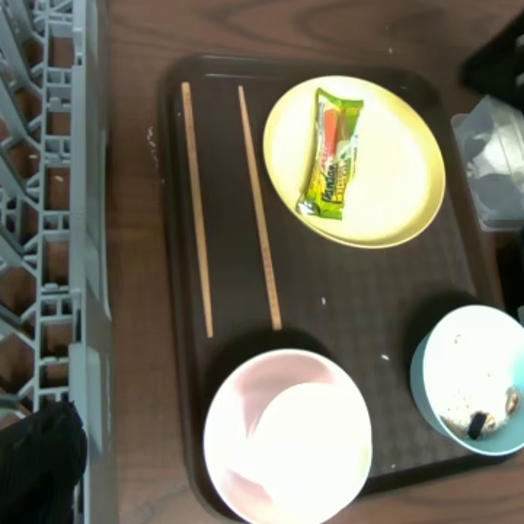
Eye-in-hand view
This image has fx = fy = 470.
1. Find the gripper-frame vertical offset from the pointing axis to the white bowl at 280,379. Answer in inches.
down by 6 inches
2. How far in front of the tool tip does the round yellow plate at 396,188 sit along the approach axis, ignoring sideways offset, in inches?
~15 inches
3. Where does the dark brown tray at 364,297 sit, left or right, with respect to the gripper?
right
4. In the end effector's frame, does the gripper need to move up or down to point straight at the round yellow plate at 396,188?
down
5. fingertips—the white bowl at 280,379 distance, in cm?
~26 centimetres
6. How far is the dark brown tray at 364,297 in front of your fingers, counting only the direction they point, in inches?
~12 inches
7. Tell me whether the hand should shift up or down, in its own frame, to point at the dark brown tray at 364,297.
down
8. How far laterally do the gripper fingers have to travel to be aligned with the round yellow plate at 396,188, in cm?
right by 9 centimetres
